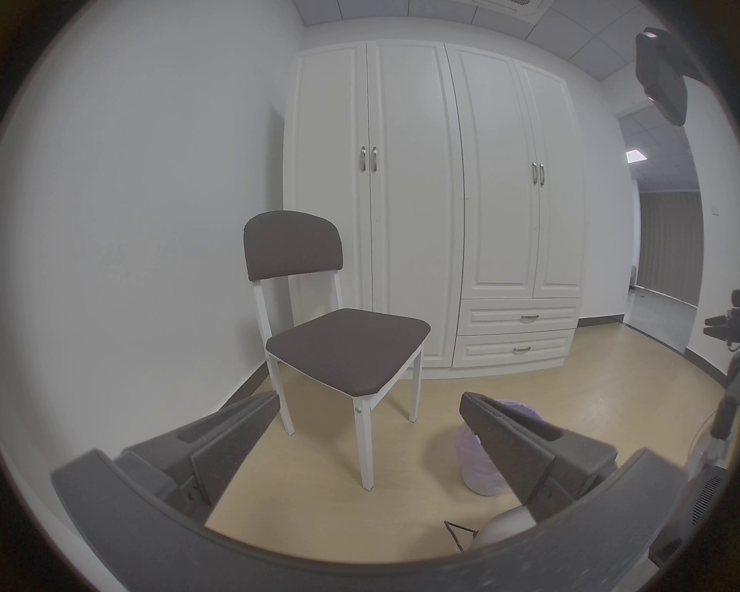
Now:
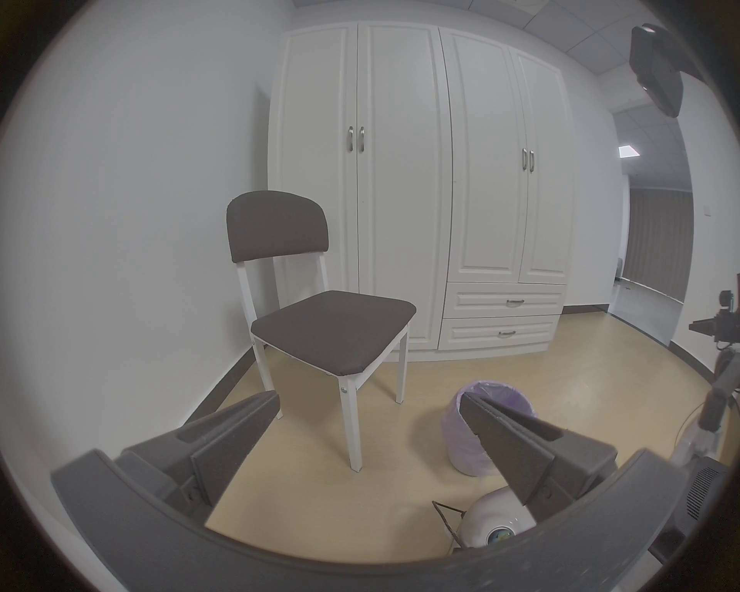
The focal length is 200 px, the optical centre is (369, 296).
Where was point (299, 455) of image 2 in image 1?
[310, 472]
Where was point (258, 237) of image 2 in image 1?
[275, 257]
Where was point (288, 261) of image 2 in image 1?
[303, 279]
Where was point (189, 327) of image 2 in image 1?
[204, 341]
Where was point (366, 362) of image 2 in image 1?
[381, 383]
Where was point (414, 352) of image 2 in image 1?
[428, 370]
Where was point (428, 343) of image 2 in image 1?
[442, 361]
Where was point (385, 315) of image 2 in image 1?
[399, 334]
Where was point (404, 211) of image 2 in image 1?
[416, 230]
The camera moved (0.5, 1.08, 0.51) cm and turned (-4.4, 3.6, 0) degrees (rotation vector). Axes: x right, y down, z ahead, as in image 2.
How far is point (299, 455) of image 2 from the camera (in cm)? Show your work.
Same point in image 1: (310, 472)
Lens distortion: too large to triangulate
Depth by eye ≈ 52.8 cm
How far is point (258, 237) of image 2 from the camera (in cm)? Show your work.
Same point in image 1: (275, 257)
Lens distortion: too large to triangulate
Depth by eye ≈ 50.4 cm
